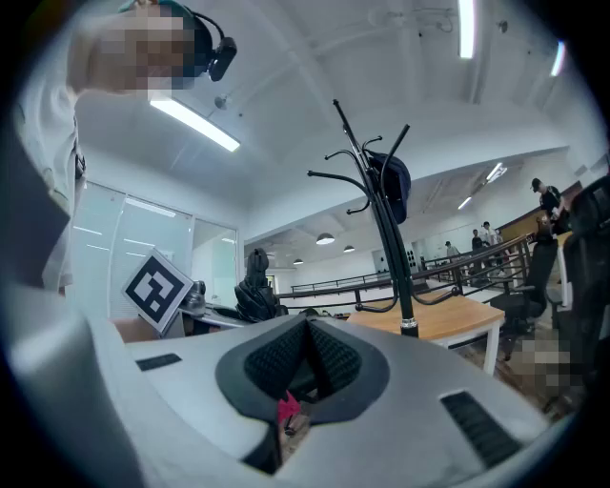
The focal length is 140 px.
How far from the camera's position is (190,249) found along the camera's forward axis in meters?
1.948

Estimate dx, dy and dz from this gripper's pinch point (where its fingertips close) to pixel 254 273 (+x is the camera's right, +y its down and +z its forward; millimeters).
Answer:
(-72, -4, 103)

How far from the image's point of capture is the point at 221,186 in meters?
2.623

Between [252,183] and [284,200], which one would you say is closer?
[284,200]

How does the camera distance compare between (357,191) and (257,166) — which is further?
(257,166)

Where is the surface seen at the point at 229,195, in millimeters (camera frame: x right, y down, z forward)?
(-1602, -945, 2734)

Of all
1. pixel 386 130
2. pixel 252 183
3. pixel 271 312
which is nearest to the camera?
pixel 271 312

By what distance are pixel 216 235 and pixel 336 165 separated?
8.140 feet

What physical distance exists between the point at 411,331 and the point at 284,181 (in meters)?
2.702

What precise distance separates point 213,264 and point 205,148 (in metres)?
2.063

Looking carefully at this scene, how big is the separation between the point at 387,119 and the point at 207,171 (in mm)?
3343

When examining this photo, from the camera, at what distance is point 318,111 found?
1816 millimetres

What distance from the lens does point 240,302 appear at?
7.75 inches

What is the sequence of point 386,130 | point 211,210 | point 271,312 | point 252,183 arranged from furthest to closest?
1. point 252,183
2. point 211,210
3. point 386,130
4. point 271,312

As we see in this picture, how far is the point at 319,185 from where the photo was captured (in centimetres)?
220.4

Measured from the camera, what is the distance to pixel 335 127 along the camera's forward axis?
2036 mm

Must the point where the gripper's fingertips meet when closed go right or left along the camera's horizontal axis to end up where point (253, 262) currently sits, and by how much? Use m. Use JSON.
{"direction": "left", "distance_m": 0.076}

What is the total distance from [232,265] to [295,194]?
5.944ft

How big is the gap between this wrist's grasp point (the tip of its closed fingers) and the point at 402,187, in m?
0.455

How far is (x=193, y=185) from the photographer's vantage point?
2152 millimetres

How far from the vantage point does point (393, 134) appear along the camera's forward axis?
1717mm

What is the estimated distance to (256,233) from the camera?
8.861 ft

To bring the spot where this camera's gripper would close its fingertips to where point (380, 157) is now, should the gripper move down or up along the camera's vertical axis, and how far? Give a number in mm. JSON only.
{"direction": "up", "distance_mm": 343}

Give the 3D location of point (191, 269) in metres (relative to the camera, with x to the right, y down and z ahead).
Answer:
(-1.799, 0.443, 1.890)

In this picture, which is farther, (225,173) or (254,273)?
(225,173)

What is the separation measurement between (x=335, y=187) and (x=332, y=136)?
99.2 cm

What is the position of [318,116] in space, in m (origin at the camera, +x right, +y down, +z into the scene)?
(0.207, -1.995, 1.885)
